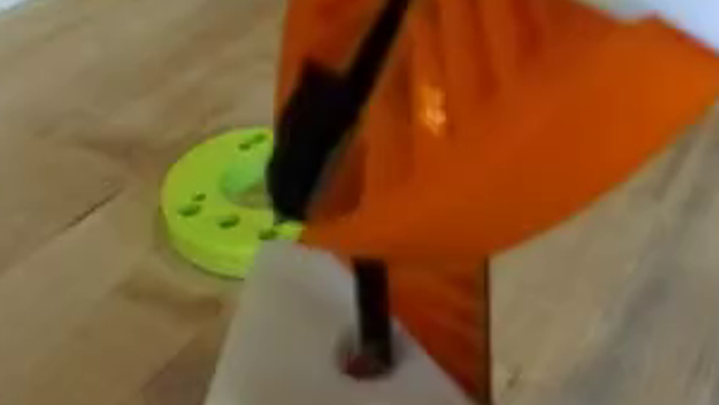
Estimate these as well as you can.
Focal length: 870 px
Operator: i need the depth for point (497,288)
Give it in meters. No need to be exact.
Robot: 0.39 m
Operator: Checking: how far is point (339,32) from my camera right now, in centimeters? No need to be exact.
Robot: 16 cm
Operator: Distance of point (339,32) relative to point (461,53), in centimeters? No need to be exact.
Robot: 4 cm
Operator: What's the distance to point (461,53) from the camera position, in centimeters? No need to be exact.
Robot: 12 cm
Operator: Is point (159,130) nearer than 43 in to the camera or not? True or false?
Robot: true
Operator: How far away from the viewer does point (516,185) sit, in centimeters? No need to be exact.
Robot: 12 cm
